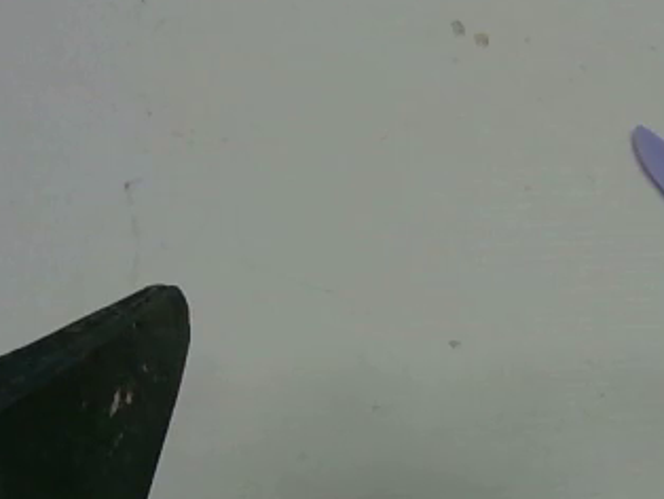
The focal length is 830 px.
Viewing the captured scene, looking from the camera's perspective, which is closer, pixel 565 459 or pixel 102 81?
pixel 565 459

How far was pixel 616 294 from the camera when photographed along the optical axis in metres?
0.253

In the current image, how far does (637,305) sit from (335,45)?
0.501ft

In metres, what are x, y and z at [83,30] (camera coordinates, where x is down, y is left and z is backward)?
(-0.085, 0.095, -0.334)

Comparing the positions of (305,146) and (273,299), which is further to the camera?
(305,146)

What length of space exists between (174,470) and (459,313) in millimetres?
93

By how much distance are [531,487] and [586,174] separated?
112 mm

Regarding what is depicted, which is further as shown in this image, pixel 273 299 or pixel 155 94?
pixel 155 94

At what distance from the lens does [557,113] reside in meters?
0.295

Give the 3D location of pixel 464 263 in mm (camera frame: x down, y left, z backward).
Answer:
(4, -43, -264)

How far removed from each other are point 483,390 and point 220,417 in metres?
0.075

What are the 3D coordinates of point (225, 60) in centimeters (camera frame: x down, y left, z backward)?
(-7.2, 4.0, -32.0)

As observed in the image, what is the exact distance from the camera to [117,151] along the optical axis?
0.300 meters

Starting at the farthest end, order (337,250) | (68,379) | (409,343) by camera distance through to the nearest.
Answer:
(337,250) → (409,343) → (68,379)

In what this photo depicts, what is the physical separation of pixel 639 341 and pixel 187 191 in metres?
0.156

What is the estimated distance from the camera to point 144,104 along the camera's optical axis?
1.020 ft

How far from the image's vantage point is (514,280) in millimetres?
259

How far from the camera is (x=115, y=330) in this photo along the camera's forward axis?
129 millimetres

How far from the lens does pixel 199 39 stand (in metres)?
0.328

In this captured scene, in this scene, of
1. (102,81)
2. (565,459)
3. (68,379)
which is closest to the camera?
(68,379)

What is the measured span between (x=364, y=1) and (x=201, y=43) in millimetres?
67

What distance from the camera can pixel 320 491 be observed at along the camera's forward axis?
0.230m

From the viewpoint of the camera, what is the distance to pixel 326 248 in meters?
0.271
